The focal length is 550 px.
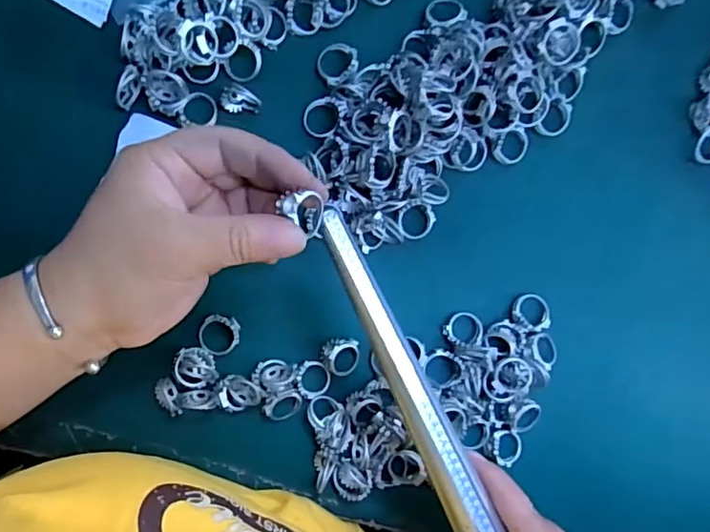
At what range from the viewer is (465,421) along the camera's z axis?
32.8 centimetres

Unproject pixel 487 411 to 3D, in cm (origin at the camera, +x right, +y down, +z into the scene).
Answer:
(7.6, 8.8, 33.7)

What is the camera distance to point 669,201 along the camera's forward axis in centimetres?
39.3

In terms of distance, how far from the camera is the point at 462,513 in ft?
0.867

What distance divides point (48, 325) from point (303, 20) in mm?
218

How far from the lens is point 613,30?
1.229ft

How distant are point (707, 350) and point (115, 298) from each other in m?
0.367

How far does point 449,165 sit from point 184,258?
0.593ft

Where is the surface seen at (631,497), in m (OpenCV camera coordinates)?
(0.183, 0.158, 0.391)

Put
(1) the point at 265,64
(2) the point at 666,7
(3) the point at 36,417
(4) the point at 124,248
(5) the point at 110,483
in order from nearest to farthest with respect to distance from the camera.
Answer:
(5) the point at 110,483
(4) the point at 124,248
(3) the point at 36,417
(1) the point at 265,64
(2) the point at 666,7

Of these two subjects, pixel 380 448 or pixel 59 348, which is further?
pixel 380 448

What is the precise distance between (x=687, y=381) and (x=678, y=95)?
0.591ft

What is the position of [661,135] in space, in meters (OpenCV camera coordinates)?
(0.185, -0.077, 0.389)

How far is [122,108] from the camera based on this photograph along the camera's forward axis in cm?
29.6

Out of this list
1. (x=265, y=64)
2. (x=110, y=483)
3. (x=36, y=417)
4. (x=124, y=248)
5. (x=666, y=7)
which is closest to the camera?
(x=110, y=483)

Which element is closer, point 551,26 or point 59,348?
point 59,348

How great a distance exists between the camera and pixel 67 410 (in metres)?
0.282

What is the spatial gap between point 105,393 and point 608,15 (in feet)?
1.189

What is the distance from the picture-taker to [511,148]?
0.358 m

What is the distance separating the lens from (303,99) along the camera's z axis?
1.066 ft

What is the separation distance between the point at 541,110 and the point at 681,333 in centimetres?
17.4

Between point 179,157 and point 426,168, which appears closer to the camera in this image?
point 179,157

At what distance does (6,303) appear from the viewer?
21.1 centimetres
